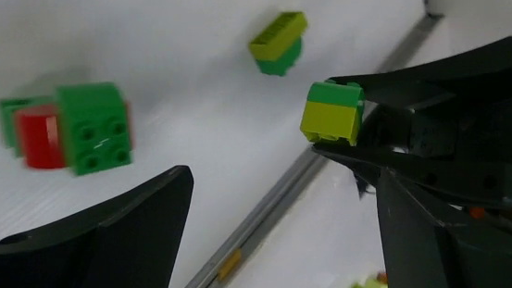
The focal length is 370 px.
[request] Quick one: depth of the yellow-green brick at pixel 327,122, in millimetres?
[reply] 228 mm
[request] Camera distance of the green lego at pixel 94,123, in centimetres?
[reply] 19.5 cm
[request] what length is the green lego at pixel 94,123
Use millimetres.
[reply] 50 mm
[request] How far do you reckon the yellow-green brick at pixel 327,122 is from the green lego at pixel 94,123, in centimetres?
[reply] 13.3 cm
